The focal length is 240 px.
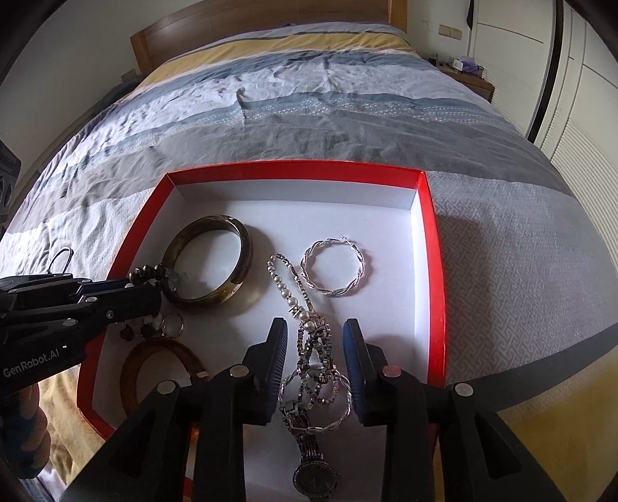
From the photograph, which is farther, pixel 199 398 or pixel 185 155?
pixel 185 155

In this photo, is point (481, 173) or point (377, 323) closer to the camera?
point (377, 323)

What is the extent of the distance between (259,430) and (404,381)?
87mm

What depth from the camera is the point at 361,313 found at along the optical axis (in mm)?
135

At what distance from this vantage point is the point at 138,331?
13.7 cm

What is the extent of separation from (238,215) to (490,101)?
163.2 centimetres

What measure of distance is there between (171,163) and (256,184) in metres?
0.177

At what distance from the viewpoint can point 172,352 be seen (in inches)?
5.03

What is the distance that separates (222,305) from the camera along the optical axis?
146 millimetres

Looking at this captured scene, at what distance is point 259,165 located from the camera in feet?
0.538

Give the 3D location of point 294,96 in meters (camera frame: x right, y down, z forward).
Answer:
(-0.027, -0.269, 0.361)

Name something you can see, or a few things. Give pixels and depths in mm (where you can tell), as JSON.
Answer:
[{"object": "twisted silver hoop", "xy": [334, 270]}, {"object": "brown bangle", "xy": [159, 360]}, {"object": "wooden headboard", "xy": [269, 15]}, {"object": "dark bangle", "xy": [214, 262]}, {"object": "red box", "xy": [431, 247], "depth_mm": 118}, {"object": "watch", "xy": [315, 475]}]

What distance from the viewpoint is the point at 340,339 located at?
127 millimetres

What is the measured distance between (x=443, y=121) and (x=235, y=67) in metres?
0.754

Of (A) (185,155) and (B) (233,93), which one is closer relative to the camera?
(A) (185,155)

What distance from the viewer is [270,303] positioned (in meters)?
0.144

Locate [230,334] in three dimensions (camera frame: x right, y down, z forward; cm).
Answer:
(-4.8, 5.0, 13.6)

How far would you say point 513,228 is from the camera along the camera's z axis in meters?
0.155
